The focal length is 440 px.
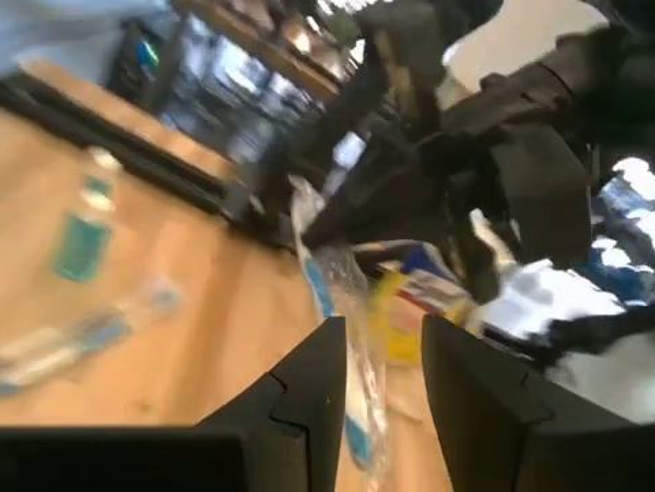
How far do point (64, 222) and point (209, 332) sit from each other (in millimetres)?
194

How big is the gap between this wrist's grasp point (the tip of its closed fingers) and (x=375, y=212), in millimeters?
133

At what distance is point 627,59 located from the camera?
199 millimetres

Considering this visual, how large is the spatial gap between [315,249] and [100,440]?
210 millimetres

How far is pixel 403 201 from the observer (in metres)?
0.231

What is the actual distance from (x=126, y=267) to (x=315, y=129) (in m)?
0.276

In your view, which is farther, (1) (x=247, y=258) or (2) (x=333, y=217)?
(1) (x=247, y=258)

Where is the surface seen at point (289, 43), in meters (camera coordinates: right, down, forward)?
(-0.151, -0.822, 1.803)

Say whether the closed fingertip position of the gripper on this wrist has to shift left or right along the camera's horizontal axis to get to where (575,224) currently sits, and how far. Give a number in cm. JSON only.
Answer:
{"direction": "right", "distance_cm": 9.2}

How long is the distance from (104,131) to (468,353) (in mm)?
666

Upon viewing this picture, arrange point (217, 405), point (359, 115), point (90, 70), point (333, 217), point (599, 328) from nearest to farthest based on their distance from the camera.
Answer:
point (333, 217), point (217, 405), point (359, 115), point (599, 328), point (90, 70)

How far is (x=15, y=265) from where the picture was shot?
41.2cm

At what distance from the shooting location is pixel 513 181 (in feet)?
0.629

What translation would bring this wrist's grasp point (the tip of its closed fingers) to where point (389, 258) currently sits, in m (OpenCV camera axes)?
(0.082, 0.000, 0.580)

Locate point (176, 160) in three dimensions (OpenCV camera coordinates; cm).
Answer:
(-22.4, -12.7, 67.0)

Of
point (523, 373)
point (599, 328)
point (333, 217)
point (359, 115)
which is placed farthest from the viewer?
point (599, 328)

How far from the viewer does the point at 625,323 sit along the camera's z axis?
709 mm

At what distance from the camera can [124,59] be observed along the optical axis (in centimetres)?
224.6

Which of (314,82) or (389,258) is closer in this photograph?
(389,258)

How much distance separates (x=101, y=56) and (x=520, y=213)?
320.8 cm

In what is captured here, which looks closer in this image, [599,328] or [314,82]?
[599,328]

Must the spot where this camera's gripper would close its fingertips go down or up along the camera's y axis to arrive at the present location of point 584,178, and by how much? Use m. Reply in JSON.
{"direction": "up", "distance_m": 0.048}

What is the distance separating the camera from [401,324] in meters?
0.578

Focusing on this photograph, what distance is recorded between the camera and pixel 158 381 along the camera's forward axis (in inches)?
15.82

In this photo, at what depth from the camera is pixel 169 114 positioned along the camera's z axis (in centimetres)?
226.1

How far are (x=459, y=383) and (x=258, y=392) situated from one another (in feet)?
0.121

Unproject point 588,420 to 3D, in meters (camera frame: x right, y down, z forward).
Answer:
(0.035, 0.023, 0.057)
